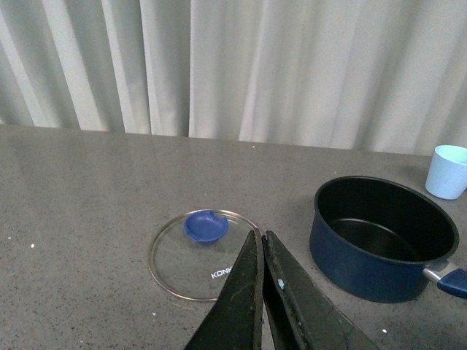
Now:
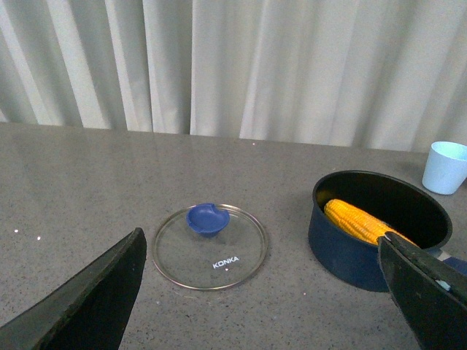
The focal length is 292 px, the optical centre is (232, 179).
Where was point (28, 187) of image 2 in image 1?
[22, 191]
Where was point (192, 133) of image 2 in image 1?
[190, 136]
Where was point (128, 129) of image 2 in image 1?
[126, 131]
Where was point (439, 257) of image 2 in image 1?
[444, 270]
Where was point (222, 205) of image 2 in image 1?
[221, 211]
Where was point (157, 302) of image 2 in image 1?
[154, 314]
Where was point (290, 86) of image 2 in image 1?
[291, 88]
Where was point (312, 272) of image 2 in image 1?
[314, 281]
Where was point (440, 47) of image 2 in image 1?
[444, 49]
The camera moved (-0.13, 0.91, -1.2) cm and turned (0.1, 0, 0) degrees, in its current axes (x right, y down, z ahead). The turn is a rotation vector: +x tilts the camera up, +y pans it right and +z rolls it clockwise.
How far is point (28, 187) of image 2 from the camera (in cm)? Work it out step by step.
Same point in image 1: (22, 191)
Lens distortion: small
Corrected for the turn = (22, 191) rotated by (-0.1, 0, 0) degrees = (22, 192)
Shift in x = 22 - 28 = -6 px, too small to triangulate
Depth ≈ 55.8 cm
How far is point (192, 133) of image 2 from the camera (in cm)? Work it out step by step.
Same point in image 1: (190, 136)
Lens distortion: small
Corrected for the turn = (190, 136) rotated by (-0.1, 0, 0) degrees = (190, 137)
Shift in y = 137 - 133 = 4 px, too small to triangulate
Depth ≈ 76.5 cm
